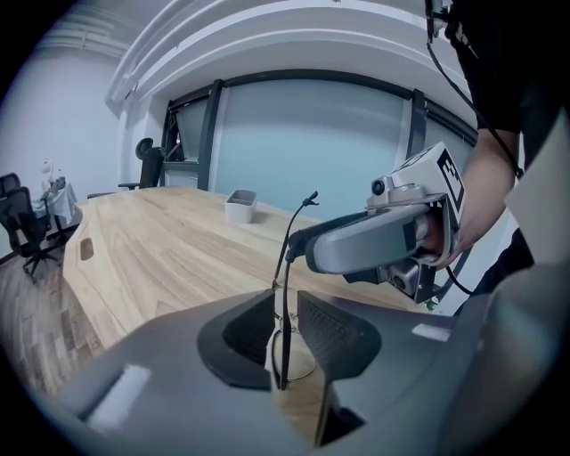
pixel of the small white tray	x=240, y=205
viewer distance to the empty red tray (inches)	not in the image
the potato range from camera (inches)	not found
